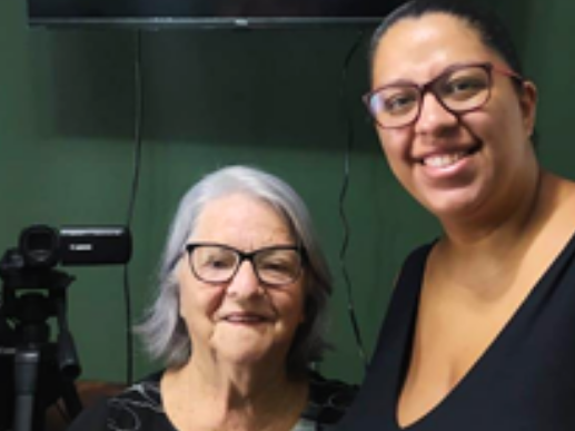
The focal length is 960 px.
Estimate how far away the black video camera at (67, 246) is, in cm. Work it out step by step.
Edges: (16, 246), (131, 246)
True size ~ 16.5 cm
Size in the image = 131 - 16 = 115 px
Depth = focal length * true size / size in the image = 960 * 16.5 / 115 = 137.7 cm
